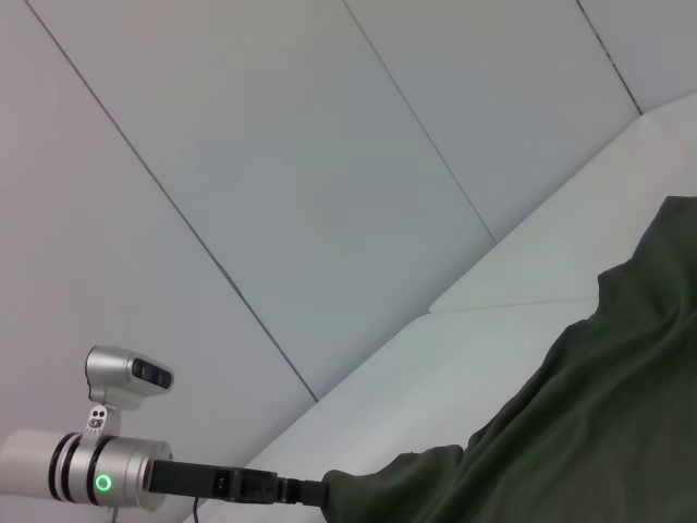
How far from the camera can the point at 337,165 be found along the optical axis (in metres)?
0.99

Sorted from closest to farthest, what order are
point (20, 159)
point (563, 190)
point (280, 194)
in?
point (20, 159)
point (280, 194)
point (563, 190)

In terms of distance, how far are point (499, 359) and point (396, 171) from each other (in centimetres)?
43.0

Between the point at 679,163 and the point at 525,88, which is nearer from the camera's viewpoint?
the point at 679,163

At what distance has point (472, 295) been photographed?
35.98 inches

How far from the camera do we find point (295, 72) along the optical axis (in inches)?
38.08

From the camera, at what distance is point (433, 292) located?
103.3cm

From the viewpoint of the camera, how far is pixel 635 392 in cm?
47.1

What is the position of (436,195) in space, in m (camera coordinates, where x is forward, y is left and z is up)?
(1.050, -0.130, 0.111)

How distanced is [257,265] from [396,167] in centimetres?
27.1

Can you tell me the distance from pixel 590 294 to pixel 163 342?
536mm

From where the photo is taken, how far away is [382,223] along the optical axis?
1.01m

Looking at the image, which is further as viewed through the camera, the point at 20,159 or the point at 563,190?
the point at 563,190

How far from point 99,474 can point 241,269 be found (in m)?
0.47

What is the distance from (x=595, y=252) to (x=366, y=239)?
347 mm

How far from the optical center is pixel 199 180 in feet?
2.98

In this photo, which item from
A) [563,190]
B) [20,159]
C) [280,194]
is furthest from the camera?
[563,190]

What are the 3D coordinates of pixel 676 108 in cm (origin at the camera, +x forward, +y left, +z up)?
(110.2, -53.3, 25.9)

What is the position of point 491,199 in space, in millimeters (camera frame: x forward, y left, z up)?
(1090, -226, 108)

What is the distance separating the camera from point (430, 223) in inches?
41.03

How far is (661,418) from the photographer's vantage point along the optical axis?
431 millimetres

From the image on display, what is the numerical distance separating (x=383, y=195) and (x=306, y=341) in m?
0.25
